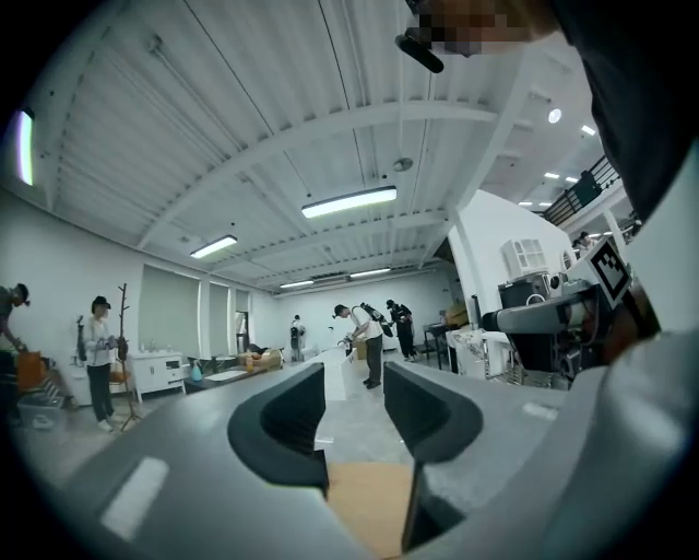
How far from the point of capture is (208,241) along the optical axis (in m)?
2.481

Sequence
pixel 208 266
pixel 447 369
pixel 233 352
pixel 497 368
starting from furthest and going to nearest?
pixel 233 352 → pixel 208 266 → pixel 447 369 → pixel 497 368

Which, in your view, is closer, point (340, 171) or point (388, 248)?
point (340, 171)

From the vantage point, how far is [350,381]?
8.419 feet

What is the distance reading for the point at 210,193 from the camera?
1.540m

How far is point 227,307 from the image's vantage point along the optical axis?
4.218 m

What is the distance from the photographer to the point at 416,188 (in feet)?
6.927

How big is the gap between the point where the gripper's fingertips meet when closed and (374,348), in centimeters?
273.0

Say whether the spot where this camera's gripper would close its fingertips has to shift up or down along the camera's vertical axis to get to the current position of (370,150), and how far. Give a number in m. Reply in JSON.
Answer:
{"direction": "up", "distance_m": 1.489}

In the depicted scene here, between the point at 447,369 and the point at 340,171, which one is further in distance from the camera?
the point at 447,369

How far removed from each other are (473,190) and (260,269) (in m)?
4.963

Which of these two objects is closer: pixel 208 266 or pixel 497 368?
pixel 497 368

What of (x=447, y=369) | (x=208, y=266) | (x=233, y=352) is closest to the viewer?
(x=447, y=369)

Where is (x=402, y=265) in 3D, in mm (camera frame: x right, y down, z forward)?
(1497, -567, 4799)

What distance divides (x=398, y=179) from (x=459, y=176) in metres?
0.888

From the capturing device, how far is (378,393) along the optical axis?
2303mm

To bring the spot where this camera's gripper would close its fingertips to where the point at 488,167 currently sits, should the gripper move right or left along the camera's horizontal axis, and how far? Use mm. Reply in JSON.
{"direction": "right", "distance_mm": 1605}

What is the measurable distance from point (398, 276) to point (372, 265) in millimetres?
901

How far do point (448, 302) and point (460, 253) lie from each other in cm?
228.9

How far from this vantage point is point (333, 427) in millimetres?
1507

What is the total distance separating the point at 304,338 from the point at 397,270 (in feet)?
11.908

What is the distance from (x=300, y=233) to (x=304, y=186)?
116.7 cm

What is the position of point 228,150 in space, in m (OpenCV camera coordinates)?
(-1.228, -1.329, 1.127)

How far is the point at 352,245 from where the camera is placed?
3.724 meters

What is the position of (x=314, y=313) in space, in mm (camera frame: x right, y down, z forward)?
(-1231, 935, 5124)

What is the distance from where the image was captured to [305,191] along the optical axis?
6.436 feet

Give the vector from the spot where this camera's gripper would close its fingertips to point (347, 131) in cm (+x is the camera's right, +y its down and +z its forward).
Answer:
(-5.3, -150.9, 112.7)
